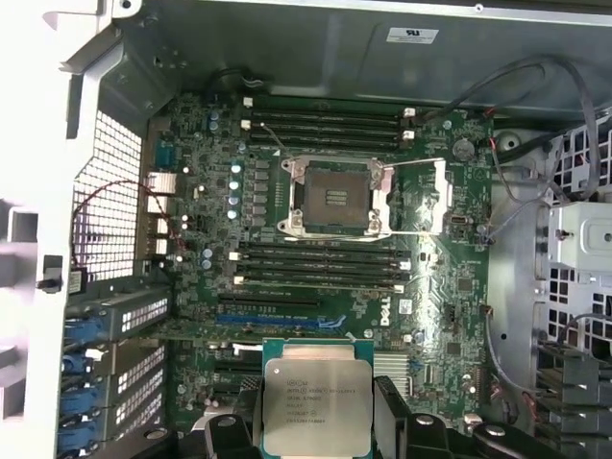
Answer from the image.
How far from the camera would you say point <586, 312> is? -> 306 mm.
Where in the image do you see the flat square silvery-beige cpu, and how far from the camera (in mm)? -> <316, 407>, 143 mm
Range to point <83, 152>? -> 210 mm.
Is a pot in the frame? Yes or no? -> No.
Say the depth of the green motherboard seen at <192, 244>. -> 342 mm.
